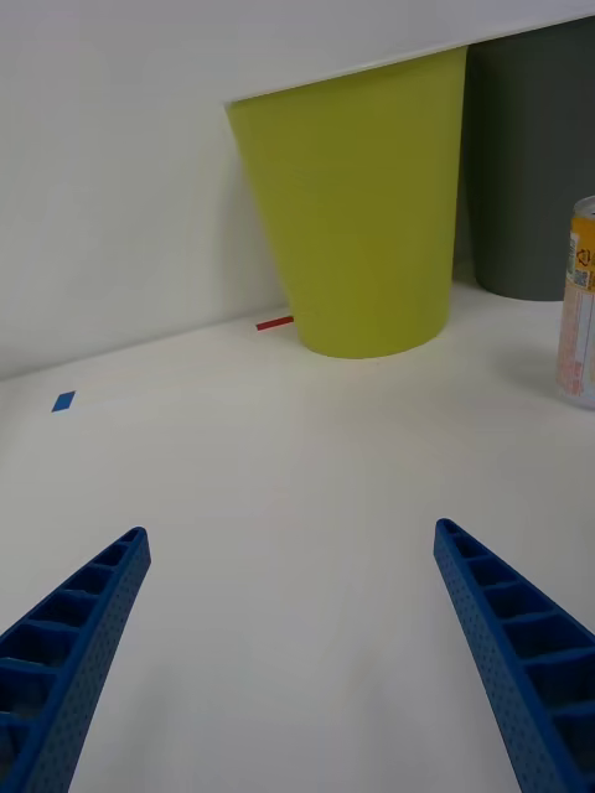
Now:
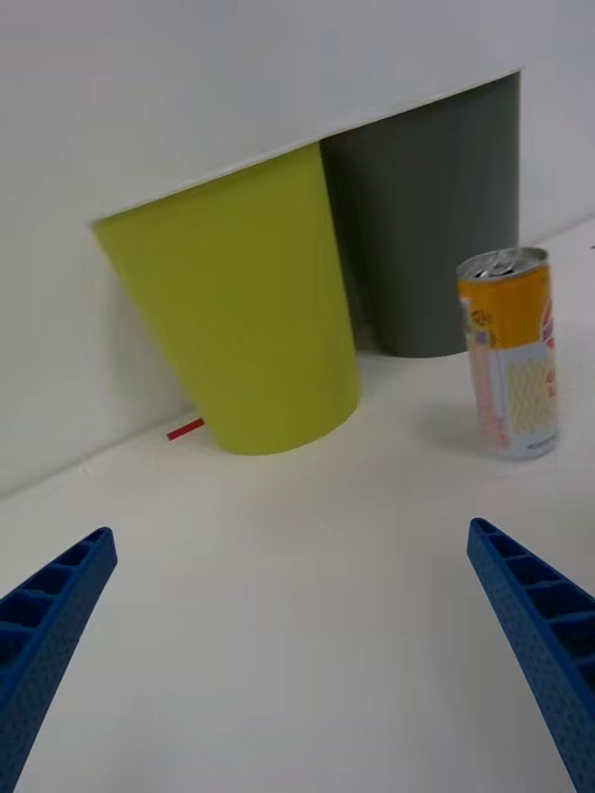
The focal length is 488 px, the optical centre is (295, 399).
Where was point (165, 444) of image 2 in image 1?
[253, 334]
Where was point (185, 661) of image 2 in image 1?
[244, 504]
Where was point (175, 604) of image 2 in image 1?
[242, 462]
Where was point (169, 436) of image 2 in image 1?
[257, 327]
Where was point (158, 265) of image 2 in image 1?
[281, 156]
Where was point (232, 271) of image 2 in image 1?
[349, 173]
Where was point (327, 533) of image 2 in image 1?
[386, 434]
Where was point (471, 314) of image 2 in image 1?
[577, 252]
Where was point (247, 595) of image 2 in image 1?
[304, 467]
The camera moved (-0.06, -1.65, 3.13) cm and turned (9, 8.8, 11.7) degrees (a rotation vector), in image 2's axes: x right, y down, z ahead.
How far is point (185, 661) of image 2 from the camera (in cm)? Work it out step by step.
Same point in image 1: (244, 504)
Lens distortion: small
Corrected for the turn = (244, 504) rotated by (-9, -8.8, -11.7) degrees = (195, 608)
Parallax in y = 608 - 661 = -53 px
Pixels from centre = 608 - 399 = 209 px
Depth = (focal length * move down - pixels from centre * move ahead) / parallax = (488 * (-1.65) - 209 * 3.13) / (-53) = (-805.2 - 654.17) / (-53) = -1459.37 / (-53) = 27.5 cm
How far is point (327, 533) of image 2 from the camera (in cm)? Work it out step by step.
Same point in image 1: (386, 434)
Lens distortion: small
Corrected for the turn = (386, 434) rotated by (-9, -8.8, -11.7) degrees = (325, 499)
Parallax in y = 499 - 533 = -34 px
Pixels from centre = 499 - 399 = 100 px
Depth = (focal length * move down - pixels from centre * move ahead) / parallax = (488 * (-1.65) - 100 * 3.13) / (-34) = (-805.2 - 313) / (-34) = -1118.2 / (-34) = 32.9 cm
